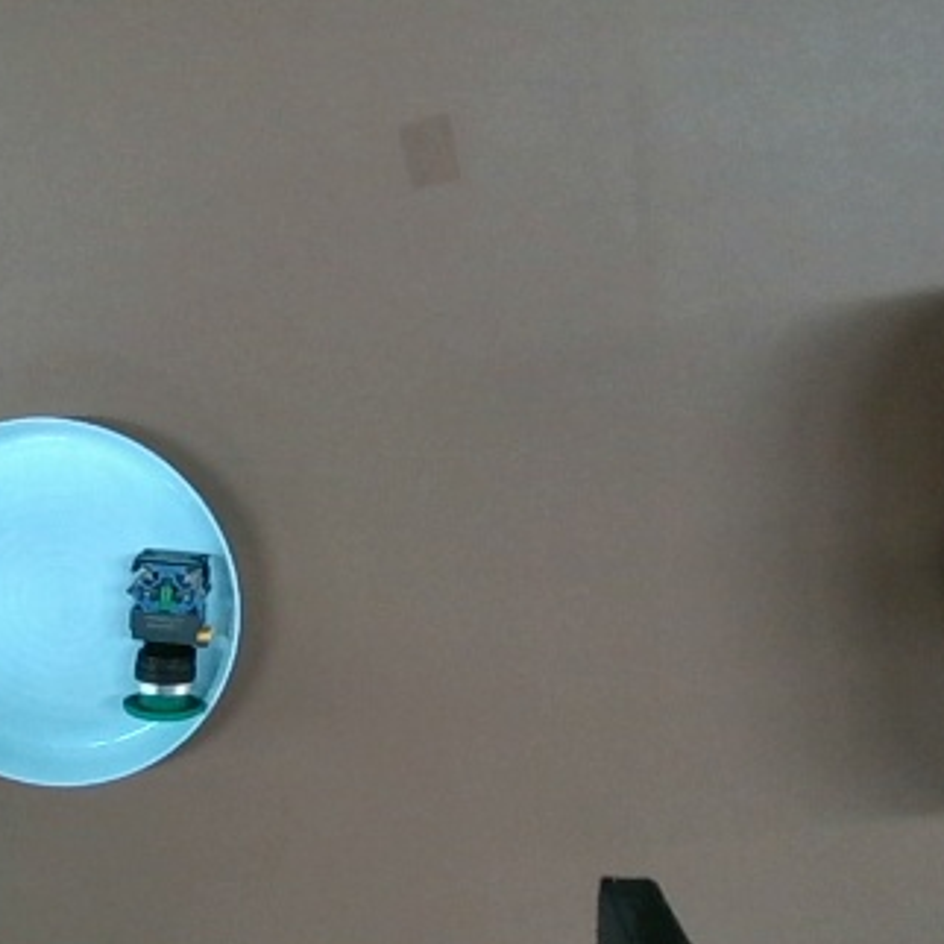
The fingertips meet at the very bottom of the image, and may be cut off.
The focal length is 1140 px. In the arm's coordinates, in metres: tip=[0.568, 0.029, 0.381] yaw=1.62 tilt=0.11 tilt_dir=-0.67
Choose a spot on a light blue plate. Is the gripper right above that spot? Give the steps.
Light blue plate: pixel (10, 540)
Going straight down, the gripper lands at: (376, 465)
Offset right in the picture: about -0.183 m
Offset up in the picture: about -0.036 m
Picture right, in the arm's axes = (cos(yaw), sin(yaw)) = (cos(1.62), sin(1.62)) = (-0.049, 0.999)
Picture up, in the arm's axes = (-sin(yaw), cos(yaw)) = (-0.999, -0.049)
Move = offset right * picture right + offset up * picture up = -0.183 * (-0.049, 0.999) + (-0.036) * (-0.999, -0.049) = (0.045, -0.181) m
Goal = tip + move = (0.568, 0.029) + (0.045, -0.181) = (0.613, -0.152) m
Distance to move = sqrt(0.045^2 + (-0.181)^2) = 0.187 m
Lined up (within 0.02 m)? 0.187 >= 0.02, so no
